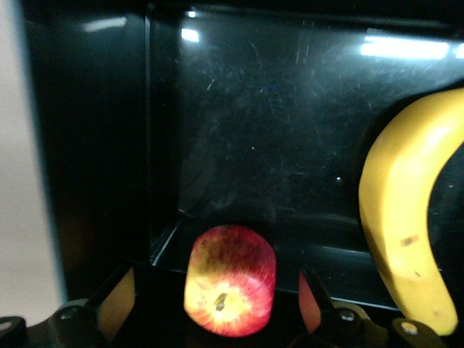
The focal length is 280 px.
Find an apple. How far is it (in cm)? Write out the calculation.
Position in the image: (230, 271)
Opposite edges: (187, 274), (274, 286)
Size in the image = √((274 − 187)² + (286 − 274)²) = 88 px
Actual size ≈ 5.9 cm
Depth = focal length × actual size / size in the image = 280 × 5.9 / 88 = 18.8 cm
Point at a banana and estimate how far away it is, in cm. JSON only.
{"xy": [407, 159], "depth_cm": 16.6}
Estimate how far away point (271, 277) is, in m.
0.191
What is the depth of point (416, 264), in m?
0.185
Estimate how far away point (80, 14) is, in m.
0.136
